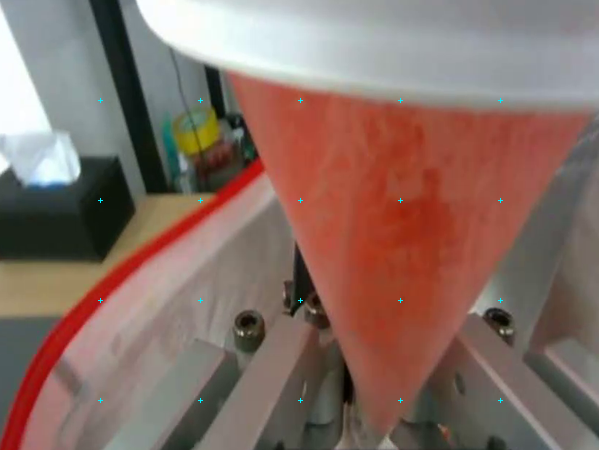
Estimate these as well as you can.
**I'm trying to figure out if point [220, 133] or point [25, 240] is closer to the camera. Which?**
point [25, 240]

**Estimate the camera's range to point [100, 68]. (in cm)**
79.1 cm

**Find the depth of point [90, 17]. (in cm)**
75.5 cm

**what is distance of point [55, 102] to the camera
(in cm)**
69.5 cm

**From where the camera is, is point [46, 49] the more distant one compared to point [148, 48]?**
no

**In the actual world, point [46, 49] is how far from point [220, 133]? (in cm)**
40.6 cm

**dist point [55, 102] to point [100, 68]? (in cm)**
12.9 cm

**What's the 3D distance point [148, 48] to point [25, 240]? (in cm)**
49.0 cm

